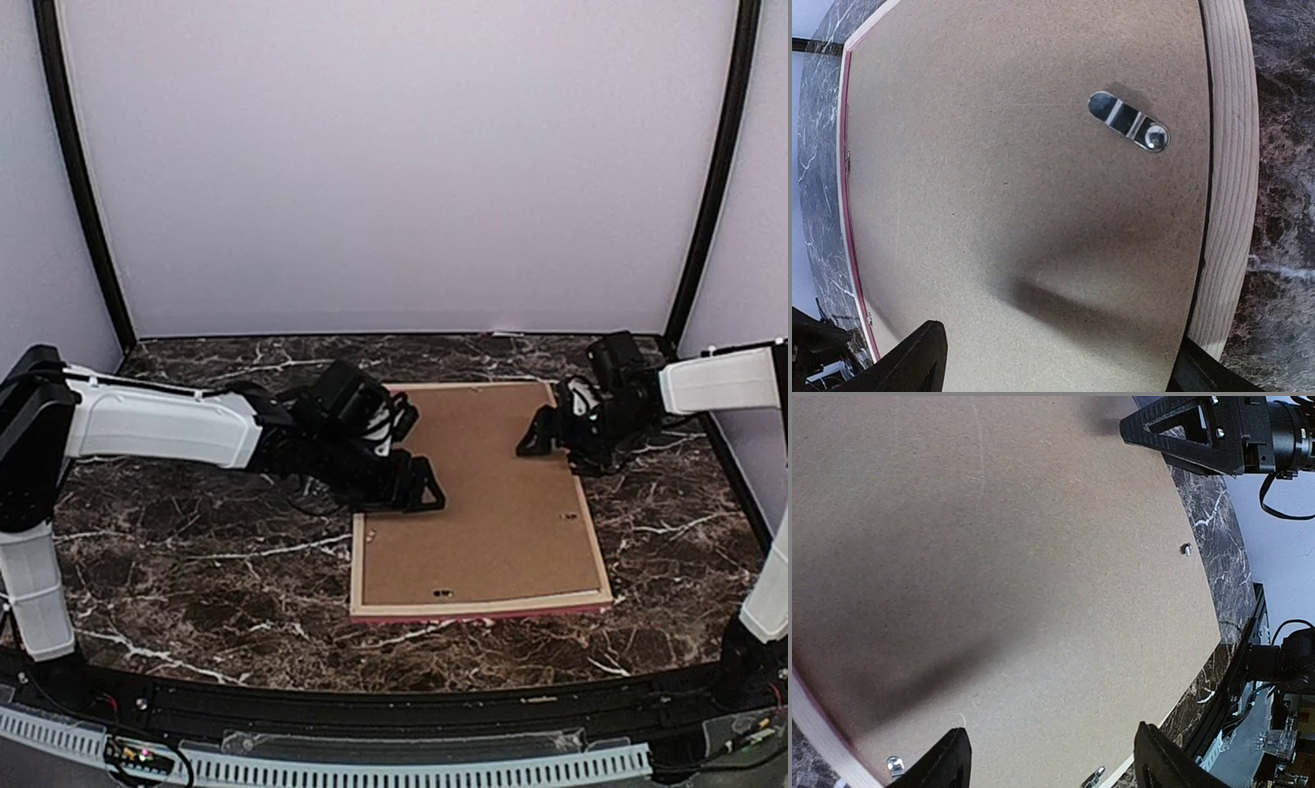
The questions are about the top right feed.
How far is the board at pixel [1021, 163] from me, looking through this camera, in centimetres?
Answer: 11.0 cm
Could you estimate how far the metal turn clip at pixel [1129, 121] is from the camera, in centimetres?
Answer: 8.6 cm
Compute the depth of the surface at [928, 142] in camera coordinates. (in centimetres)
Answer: 14.3 cm
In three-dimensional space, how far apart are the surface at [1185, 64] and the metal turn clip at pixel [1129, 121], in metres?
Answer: 0.027 m
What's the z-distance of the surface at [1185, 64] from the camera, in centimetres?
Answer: 7.5 cm
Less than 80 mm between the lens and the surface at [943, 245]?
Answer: no
